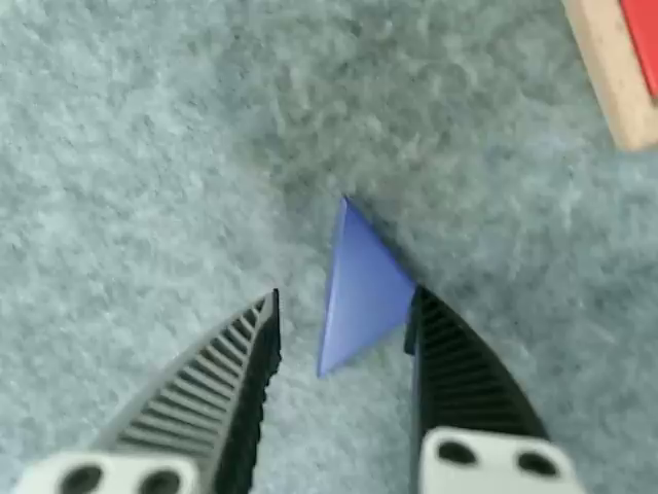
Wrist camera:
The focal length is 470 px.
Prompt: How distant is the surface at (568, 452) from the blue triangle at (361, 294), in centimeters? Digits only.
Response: 10.6

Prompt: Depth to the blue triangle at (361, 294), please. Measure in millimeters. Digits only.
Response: 148

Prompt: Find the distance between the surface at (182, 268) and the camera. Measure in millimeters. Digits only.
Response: 158

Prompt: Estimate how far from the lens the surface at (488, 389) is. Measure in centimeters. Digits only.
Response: 8.9

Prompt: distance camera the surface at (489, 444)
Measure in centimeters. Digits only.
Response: 7.4

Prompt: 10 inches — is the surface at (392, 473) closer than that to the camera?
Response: yes

